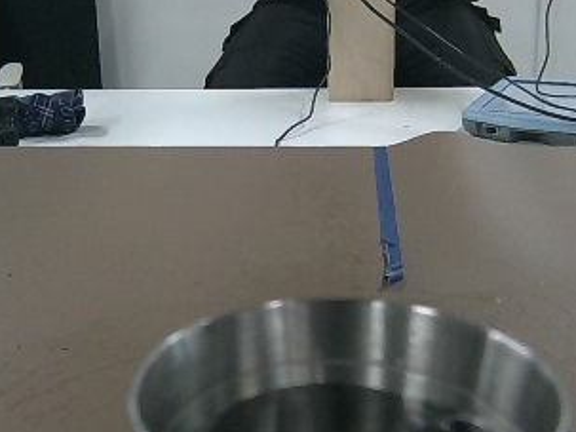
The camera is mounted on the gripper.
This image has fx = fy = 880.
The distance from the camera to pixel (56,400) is 34.4 centimeters.
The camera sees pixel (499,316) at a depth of 40.6 centimeters.
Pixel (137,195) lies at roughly 57.7 centimeters from the camera.
